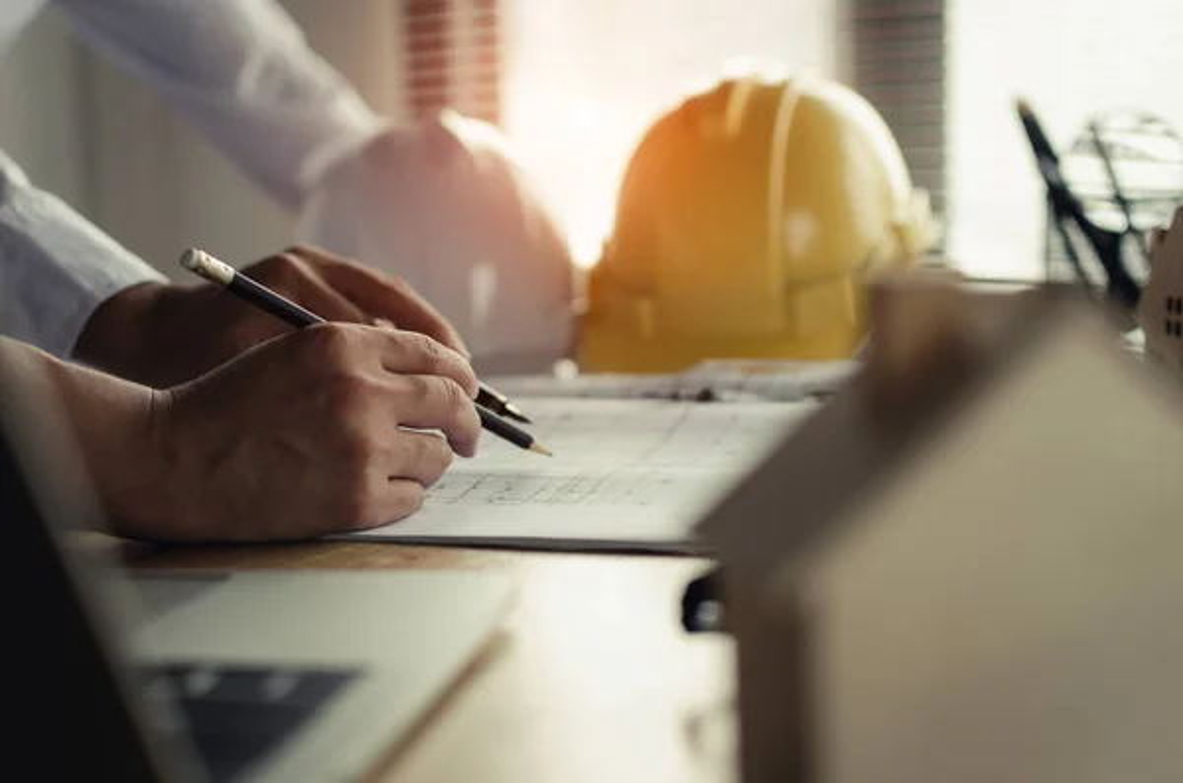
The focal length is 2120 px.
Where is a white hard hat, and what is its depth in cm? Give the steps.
Pixel: (456, 235)
Endpoints: (359, 154), (572, 338)
Apparent size = √((572 - 359)² + (338 - 154)²) = 281 px
True size ≈ 17.5 cm
Distance from the camera = focal length · true size / apparent size = 2120 · 17.5 / 281 = 132.0 cm
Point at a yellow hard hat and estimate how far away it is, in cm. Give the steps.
Pixel: (750, 231)
Endpoints: (580, 350), (892, 137)
Apparent size = √((892 - 580)² + (350 - 137)²) = 378 px
True size ≈ 21.7 cm
Distance from the camera = focal length · true size / apparent size = 2120 · 21.7 / 378 = 121.7 cm
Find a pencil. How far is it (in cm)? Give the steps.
Pixel: (312, 318)
Endpoints: (182, 255), (549, 452)
Apparent size = √((549 - 182)² + (452 - 255)²) = 417 px
True size ≈ 16.8 cm
Distance from the camera = focal length · true size / apparent size = 2120 · 16.8 / 417 = 85.4 cm
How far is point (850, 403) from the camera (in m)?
0.525
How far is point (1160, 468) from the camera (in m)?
0.513
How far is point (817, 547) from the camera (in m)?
0.499
